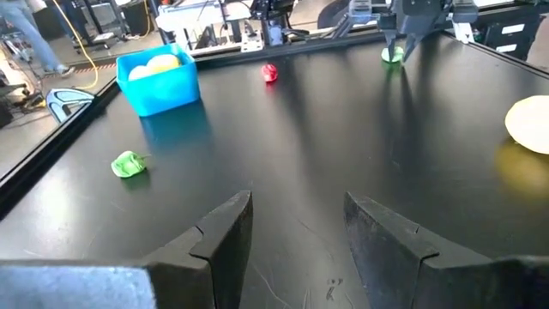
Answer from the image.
In the end effector's frame, what displacement reaches the blue bin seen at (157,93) (inches)? No need to be exact. Return JSON. Count left and down and forward as positive. -> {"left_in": 8, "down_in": 0, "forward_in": 14}
